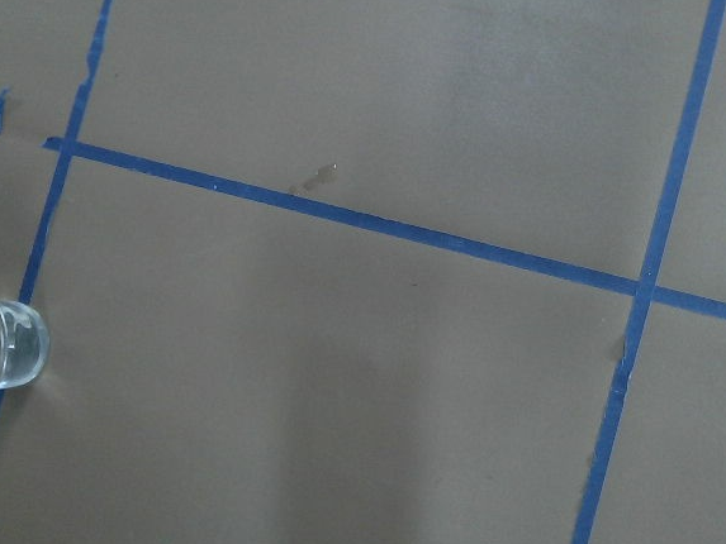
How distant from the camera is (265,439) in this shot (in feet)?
1.28

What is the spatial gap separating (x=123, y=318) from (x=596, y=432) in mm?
321

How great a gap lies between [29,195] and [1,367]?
0.404 ft

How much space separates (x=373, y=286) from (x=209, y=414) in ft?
0.46

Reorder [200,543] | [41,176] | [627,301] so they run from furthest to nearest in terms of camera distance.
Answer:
1. [41,176]
2. [200,543]
3. [627,301]

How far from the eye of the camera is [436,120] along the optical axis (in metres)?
0.39

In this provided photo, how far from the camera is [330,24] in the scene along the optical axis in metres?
0.40

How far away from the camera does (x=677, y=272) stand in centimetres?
36.0

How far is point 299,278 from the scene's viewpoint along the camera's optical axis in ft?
1.29

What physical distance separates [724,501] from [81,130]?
487 mm

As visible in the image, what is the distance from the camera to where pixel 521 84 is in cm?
37.9

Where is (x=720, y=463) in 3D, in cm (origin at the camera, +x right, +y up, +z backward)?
(21.9, -11.8, -35.1)

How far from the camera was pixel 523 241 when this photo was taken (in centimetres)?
37.4

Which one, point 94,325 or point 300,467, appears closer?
point 300,467

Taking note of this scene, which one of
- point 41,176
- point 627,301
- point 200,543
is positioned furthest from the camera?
point 41,176

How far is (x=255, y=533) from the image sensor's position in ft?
1.27

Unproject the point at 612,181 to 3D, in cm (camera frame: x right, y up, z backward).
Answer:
(15.9, 5.8, -36.8)

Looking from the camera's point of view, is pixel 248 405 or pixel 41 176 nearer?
pixel 248 405

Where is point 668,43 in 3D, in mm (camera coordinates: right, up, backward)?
(195, 146, -368)

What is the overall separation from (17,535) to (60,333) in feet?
0.47

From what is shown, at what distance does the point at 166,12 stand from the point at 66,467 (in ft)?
1.06

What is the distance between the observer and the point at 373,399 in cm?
38.1
